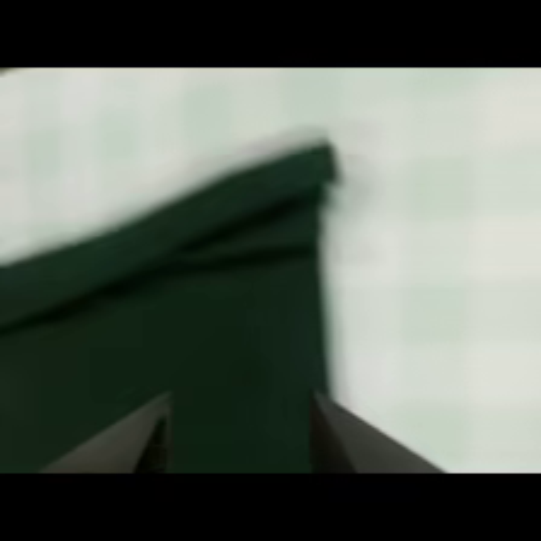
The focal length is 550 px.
Q: What's the camera's distance to point (288,170)? Measure in centimeters. Answer in JSON.
A: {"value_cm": 34.7}
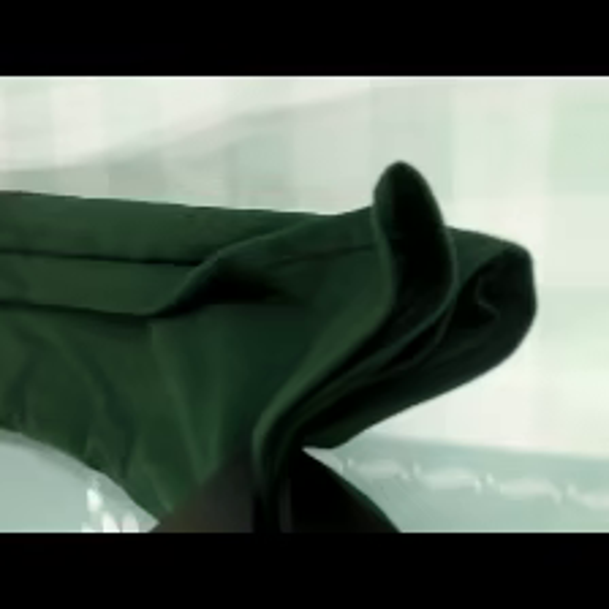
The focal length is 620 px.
Q: What's the camera's distance to point (477,172)? Measure in centimeters. Answer in JSON.
A: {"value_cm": 27.0}
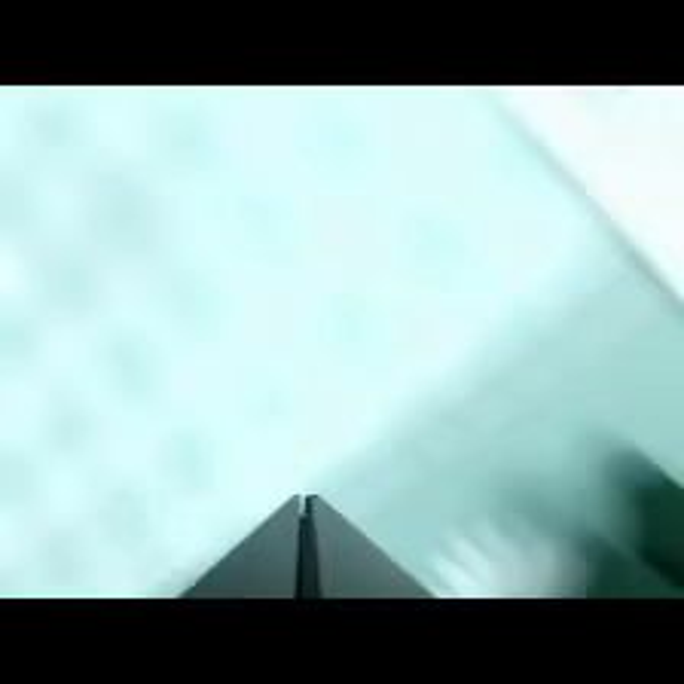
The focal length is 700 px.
Q: What's the camera's distance to point (343,575)? Measure in centimeters. Answer in JSON.
A: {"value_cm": 14.1}
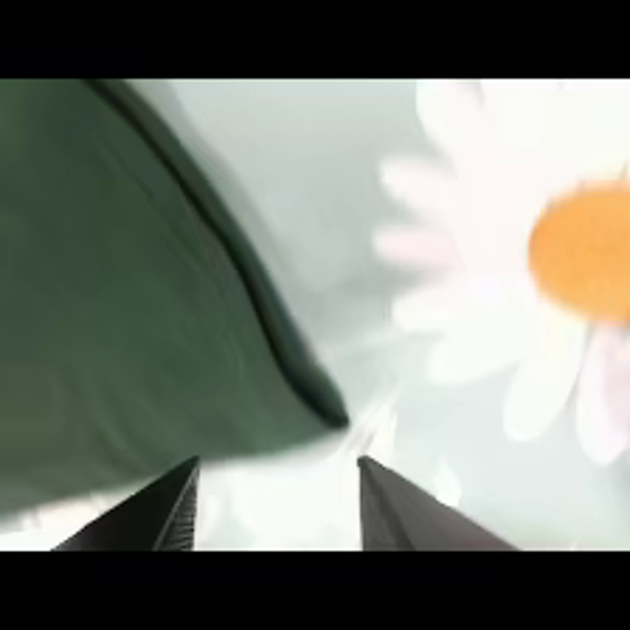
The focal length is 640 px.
Q: What's the camera's distance to point (91,392)? Measure in centimeters. Answer in JSON.
A: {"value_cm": 32.2}
